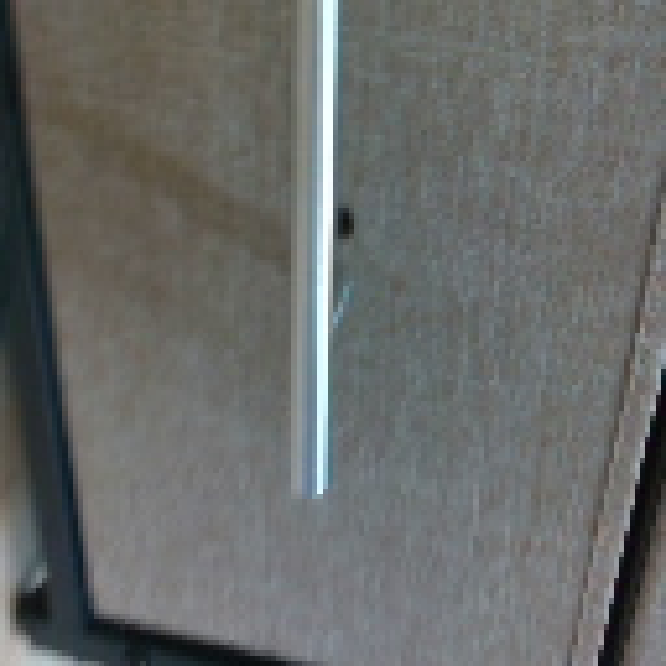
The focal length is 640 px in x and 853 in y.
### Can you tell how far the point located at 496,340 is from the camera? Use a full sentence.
By my estimate, the point located at 496,340 is 18.3 cm from the camera.

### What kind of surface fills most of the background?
Greyish-brown woven fabric

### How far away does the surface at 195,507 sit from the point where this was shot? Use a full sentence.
From the viewpoint of this photo, the surface at 195,507 is 22.6 cm away.

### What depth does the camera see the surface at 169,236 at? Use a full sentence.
From the lens, the surface at 169,236 is about 19.6 cm away.

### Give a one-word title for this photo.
Rod

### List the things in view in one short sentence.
A shiny silver rod, a small dark spot beside it, and a fabric-textured panel with dark edging are in view.

